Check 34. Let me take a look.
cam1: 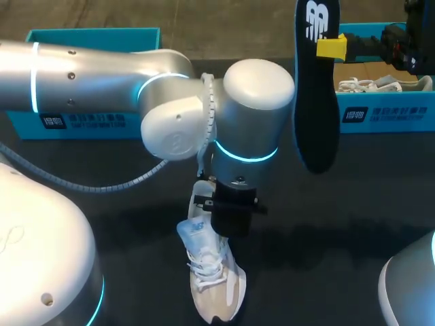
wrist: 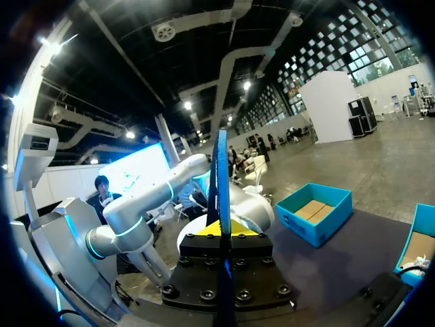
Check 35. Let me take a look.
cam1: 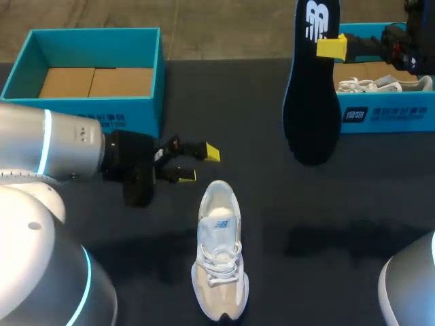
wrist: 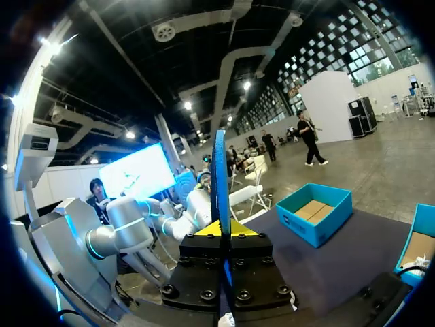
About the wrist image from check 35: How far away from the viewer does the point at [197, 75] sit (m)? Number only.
4.77
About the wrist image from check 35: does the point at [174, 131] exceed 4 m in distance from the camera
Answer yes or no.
Yes.
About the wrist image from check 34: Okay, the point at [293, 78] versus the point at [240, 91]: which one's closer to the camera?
point at [293, 78]
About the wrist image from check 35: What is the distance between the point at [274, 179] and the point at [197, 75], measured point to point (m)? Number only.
4.84
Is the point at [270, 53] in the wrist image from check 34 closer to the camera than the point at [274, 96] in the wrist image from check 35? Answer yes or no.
Yes.
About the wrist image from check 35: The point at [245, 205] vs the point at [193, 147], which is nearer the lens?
point at [245, 205]
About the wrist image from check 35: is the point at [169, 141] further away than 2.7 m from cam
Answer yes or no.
Yes.
